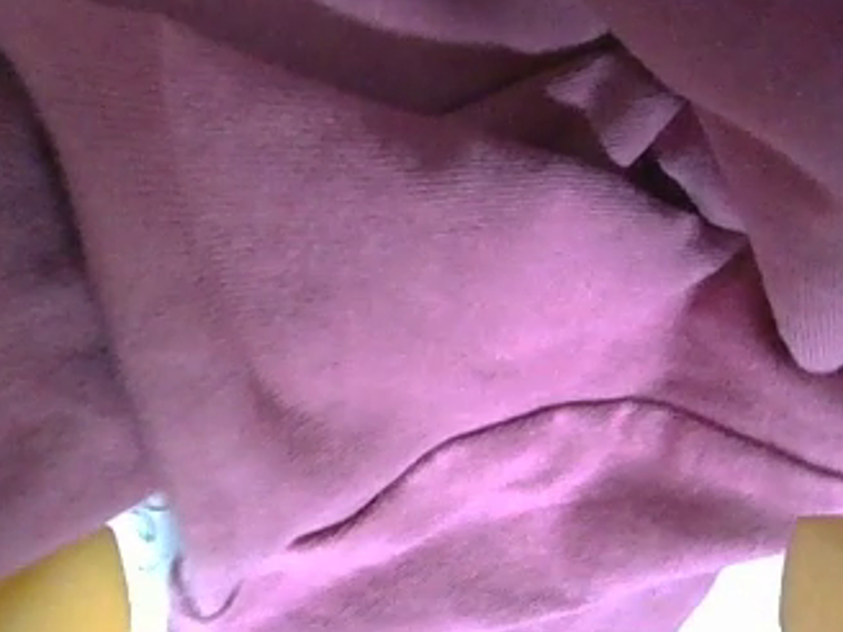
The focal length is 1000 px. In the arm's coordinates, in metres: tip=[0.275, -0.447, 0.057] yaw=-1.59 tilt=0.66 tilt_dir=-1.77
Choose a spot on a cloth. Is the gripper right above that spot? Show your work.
Cloth: at (376, 222)
Where the gripper would land: (355, 457)
Offset right in the picture ≈ 0.005 m
Offset up in the picture ≈ 0.027 m
Picture right, in the arm's axes = (cos(yaw), sin(yaw)) = (cos(-1.59), sin(-1.59)) = (-0.019, -1.000)
Picture up, in the arm's axes = (-sin(yaw), cos(yaw)) = (1.000, -0.019)
Move = offset right * picture right + offset up * picture up = 0.005 * (-0.019, -1.000) + 0.027 * (1.000, -0.019) = (0.027, -0.006) m
Target = tip + move = (0.275, -0.447) + (0.027, -0.006) = (0.302, -0.453) m
Length of the move = sqrt(0.027^2 + (-0.006)^2) = 0.028 m
Lined up (within 0.02 m)? 0.028 >= 0.02, so no
